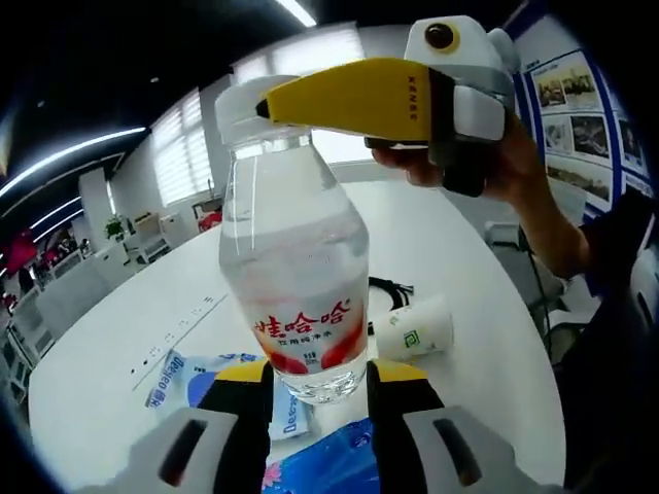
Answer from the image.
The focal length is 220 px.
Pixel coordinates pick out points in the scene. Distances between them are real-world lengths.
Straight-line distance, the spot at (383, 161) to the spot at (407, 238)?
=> Estimated: 44.4 cm.
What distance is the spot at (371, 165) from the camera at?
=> The camera is 204.8 cm from the spot at (371, 165).
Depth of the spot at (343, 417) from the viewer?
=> The camera is 17.8 cm from the spot at (343, 417).
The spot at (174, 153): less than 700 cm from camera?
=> yep
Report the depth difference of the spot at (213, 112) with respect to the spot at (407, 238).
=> Around 174.9 cm deeper.
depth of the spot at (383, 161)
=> Looks like 13.4 cm.
